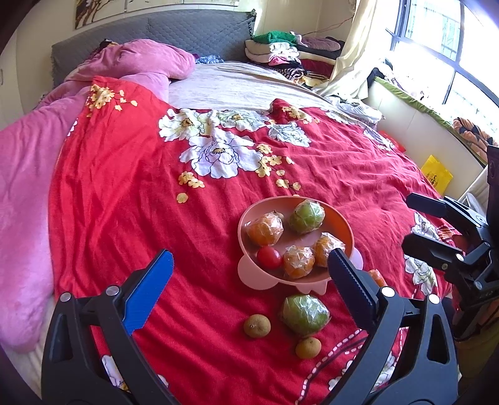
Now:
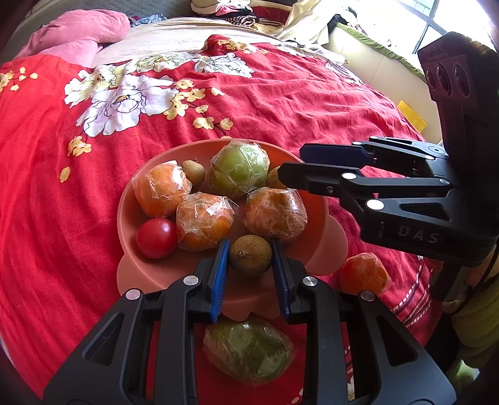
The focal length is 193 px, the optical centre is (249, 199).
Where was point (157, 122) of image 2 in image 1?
[251, 177]
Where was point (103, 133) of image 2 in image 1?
[211, 175]
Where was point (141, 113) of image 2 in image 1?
[238, 167]
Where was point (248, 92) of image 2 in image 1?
[309, 163]
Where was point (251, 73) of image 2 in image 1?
[309, 143]
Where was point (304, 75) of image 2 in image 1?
[346, 145]
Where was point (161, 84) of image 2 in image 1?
[246, 144]
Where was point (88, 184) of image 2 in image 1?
[208, 210]
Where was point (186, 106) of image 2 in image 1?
[270, 168]
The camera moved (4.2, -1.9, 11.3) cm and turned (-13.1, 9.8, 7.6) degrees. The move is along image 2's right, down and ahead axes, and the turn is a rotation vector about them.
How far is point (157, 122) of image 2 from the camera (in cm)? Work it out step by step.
Match in image 1: (251, 177)
Lens distortion: too large to triangulate
Depth by eye ≈ 17.8 cm
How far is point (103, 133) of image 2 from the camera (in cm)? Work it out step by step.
Match in image 1: (211, 175)
Lens distortion: too large to triangulate
Depth by eye ≈ 15.6 cm
